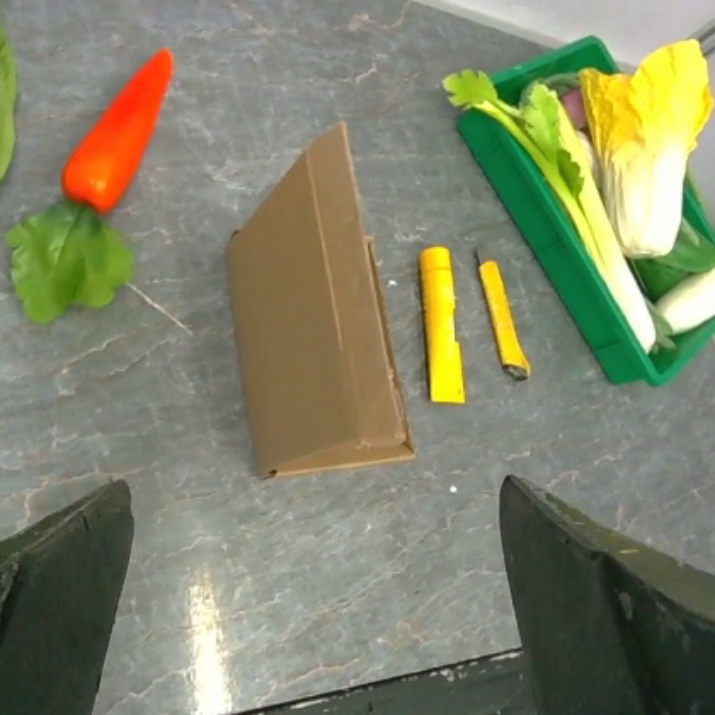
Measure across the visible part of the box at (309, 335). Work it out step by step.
Actual size ≈ 22.6 cm
Endpoints: (279, 182), (336, 467)
Apparent size = √((336 - 279)² + (467 - 182)²) = 291 px
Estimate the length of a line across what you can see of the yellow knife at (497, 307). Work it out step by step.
Actual size ≈ 14.4 cm
Endpoints: (479, 249), (520, 379)
Apparent size = √((520 - 479)² + (379 - 249)²) = 136 px
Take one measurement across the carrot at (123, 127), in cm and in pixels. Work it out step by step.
Actual size ≈ 3.8 cm
Endpoints: (103, 114), (146, 143)
Apparent size = √((146 - 103)² + (143 - 114)²) = 52 px
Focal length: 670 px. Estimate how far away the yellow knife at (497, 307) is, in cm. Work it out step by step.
Distance from the camera = focal length · actual size / apparent size = 670 · 14.4 / 136 = 70.9 cm
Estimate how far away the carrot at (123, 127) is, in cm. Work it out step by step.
Distance from the camera = focal length · actual size / apparent size = 670 · 3.8 / 52 = 49.0 cm
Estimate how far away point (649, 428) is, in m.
0.767
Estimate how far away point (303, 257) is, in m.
0.435
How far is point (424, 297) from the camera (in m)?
0.640
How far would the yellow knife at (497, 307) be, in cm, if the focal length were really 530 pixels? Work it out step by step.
Distance from the camera = focal length · actual size / apparent size = 530 · 14.4 / 136 = 56.1 cm
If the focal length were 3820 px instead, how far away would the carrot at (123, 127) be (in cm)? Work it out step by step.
Distance from the camera = focal length · actual size / apparent size = 3820 · 3.8 / 52 = 279.2 cm
